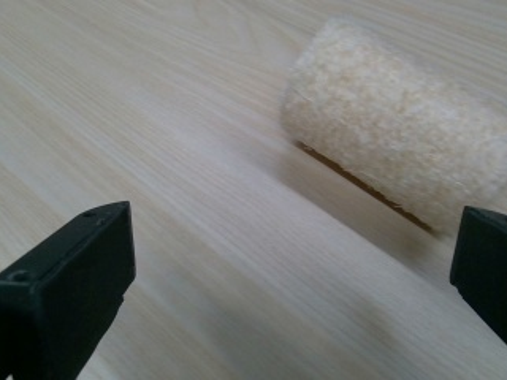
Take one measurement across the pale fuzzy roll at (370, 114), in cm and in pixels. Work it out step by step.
Actual size: about 7.7 cm
Endpoints: (292, 71), (501, 187)
Apparent size = sqrt((501 - 292)^2 + (187 - 71)^2) = 239 px
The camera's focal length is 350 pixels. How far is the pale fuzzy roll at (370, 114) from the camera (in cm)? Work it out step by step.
Distance = focal length * actual size / apparent size = 350 * 7.7 / 239 = 11.3 cm
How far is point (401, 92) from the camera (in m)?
0.11
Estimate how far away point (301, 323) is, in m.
0.12
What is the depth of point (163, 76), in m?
0.18
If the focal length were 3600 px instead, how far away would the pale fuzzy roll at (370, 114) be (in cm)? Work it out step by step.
Distance = focal length * actual size / apparent size = 3600 * 7.7 / 239 = 116.0 cm
